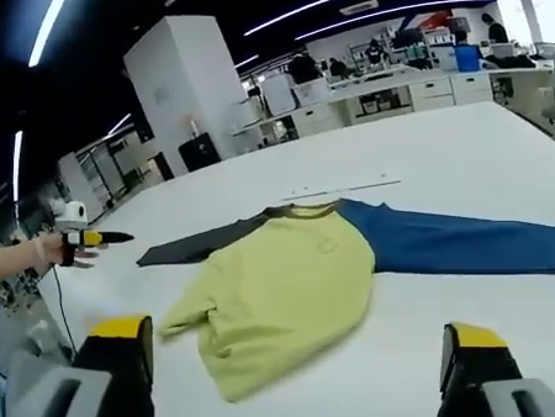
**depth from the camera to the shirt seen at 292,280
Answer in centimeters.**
Approximately 37.0 centimeters.

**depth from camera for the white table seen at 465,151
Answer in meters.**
Approximately 0.500 meters.

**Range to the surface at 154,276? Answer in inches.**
Approximately 21.9 inches.

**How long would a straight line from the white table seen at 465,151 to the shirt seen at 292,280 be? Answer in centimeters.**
Approximately 51.0 centimeters.

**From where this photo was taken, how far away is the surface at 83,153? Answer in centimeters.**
Approximately 499.5 centimeters.

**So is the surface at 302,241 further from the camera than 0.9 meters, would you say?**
Nope.

